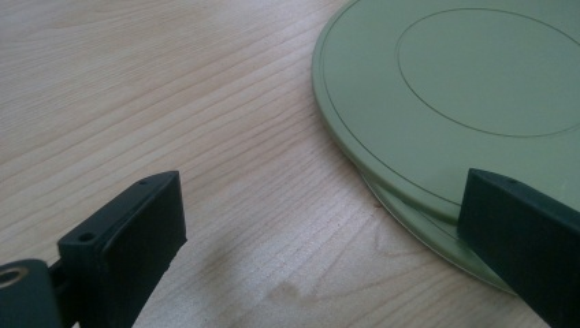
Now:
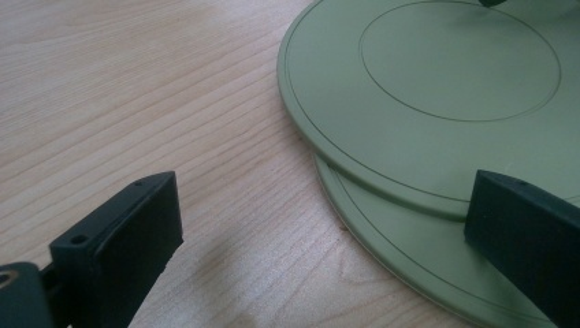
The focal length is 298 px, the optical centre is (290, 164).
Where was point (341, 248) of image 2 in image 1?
[375, 223]
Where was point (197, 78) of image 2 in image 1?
[228, 65]
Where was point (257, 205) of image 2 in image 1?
[294, 183]
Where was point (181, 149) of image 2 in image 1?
[217, 131]
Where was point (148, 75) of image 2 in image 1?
[180, 61]
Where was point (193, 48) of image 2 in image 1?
[222, 36]
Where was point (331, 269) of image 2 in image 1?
[367, 242]
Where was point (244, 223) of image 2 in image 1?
[281, 200]
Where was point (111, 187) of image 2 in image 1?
[152, 166]
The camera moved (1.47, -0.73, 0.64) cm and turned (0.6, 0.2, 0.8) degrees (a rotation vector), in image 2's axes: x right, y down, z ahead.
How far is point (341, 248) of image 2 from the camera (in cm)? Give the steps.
Match in image 1: (375, 223)
Lens distortion: small
With the camera's turn undone = (375, 223) rotated by (-0.6, -0.2, -0.8) degrees = (375, 225)
Disparity in x = 375 - 341 = 34 px
Pixels from centre = 375 - 290 = 85 px
Depth = (focal length · move right - pixels from centre · move ahead) / disparity = (298 · 1.47 - 85 · 0.64) / 34 = (438.06 - 54.4) / 34 = 383.66 / 34 = 11.3 cm
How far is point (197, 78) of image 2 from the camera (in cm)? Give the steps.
Match in image 1: (228, 65)
Lens distortion: small
With the camera's turn undone = (228, 65) rotated by (-0.6, -0.2, -0.8) degrees = (226, 69)
Disparity in x = 226 - 197 = 29 px
Pixels from centre = 226 - 290 = -64 px
Depth = (focal length · move right - pixels from centre · move ahead) / disparity = (298 · 1.47 - (-64) · 0.64) / 29 = (438.06 - (-40.96)) / 29 = 479.02 / 29 = 16.5 cm
